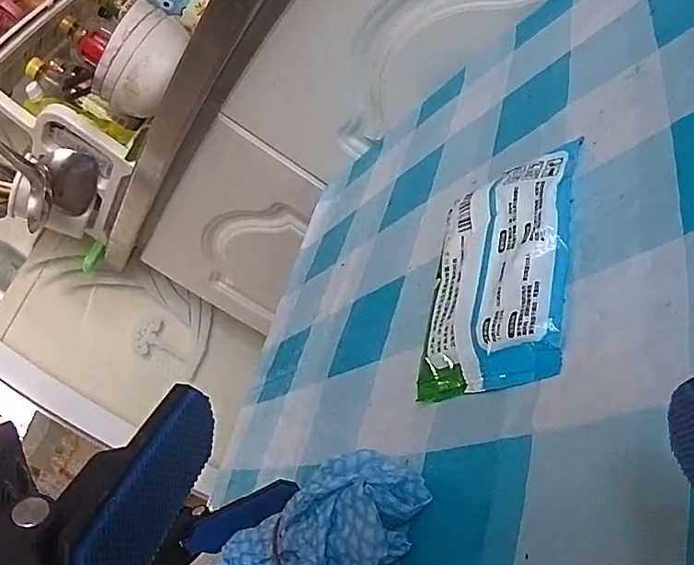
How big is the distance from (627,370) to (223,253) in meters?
0.68

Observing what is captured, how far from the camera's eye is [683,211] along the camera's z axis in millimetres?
159

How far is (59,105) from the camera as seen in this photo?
643mm

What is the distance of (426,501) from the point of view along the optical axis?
0.644ft

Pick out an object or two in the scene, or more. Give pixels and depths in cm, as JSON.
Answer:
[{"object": "wrapper", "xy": [506, 282], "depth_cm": 20.3}]

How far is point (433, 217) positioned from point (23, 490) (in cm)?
25.9

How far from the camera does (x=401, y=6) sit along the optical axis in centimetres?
40.5

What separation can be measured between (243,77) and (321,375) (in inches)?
12.36

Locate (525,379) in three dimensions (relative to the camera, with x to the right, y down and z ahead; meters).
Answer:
(0.061, 0.034, 0.187)

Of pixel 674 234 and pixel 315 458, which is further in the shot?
pixel 315 458

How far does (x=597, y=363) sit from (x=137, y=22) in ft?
1.97

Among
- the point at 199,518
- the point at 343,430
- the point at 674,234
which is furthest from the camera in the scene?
the point at 343,430

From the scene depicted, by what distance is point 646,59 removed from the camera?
21.6cm

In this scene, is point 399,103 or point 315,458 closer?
point 315,458

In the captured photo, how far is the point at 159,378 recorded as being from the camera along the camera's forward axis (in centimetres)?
92.6

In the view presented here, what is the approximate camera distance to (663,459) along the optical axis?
0.407ft

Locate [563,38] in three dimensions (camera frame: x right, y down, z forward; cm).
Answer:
(12.7, -14.7, 29.9)

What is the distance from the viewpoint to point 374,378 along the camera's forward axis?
0.936 feet
